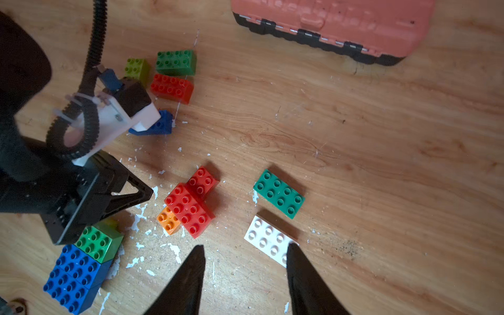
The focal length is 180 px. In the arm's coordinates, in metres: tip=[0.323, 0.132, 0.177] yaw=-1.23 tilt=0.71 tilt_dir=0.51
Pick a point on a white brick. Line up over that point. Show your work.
White brick: pixel (268, 239)
Spot straight below the gripper: (263, 221)
Gap right in the picture ≈ 0.007 m
Gap up in the picture ≈ -0.020 m
Picture right, in the arm's axes = (cos(yaw), sin(yaw)) = (cos(-1.23), sin(-1.23)) = (0.334, -0.942)
Picture up, in the arm's axes = (-sin(yaw), cos(yaw)) = (0.942, 0.334)
Move = gap right * picture right + gap up * picture up = 0.007 * (0.334, -0.942) + (-0.020) * (0.942, 0.334) = (-0.017, -0.013) m
Target = tip + move = (0.323, 0.132) + (-0.017, -0.013) = (0.306, 0.119) m
Length of the move = sqrt((-0.017)^2 + (-0.013)^2) = 0.021 m
Lined up to begin with (within 0.02 m)? 0.021 >= 0.02, so no
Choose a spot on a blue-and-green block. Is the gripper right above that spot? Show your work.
Blue-and-green block: pixel (79, 269)
Spot straight below the gripper: (263, 221)
Gap right in the picture ≈ -0.246 m
Gap up in the picture ≈ -0.062 m
Picture right, in the arm's axes = (cos(yaw), sin(yaw)) = (cos(-1.23), sin(-1.23)) = (0.334, -0.942)
Picture up, in the arm's axes = (-sin(yaw), cos(yaw)) = (0.942, 0.334)
Move = gap right * picture right + gap up * picture up = -0.246 * (0.334, -0.942) + (-0.062) * (0.942, 0.334) = (-0.141, 0.211) m
Target = tip + move = (0.323, 0.132) + (-0.141, 0.211) = (0.182, 0.343) m
Length of the move = sqrt((-0.141)^2 + 0.211^2) = 0.254 m
Lined up (within 0.02 m)? 0.254 >= 0.02, so no
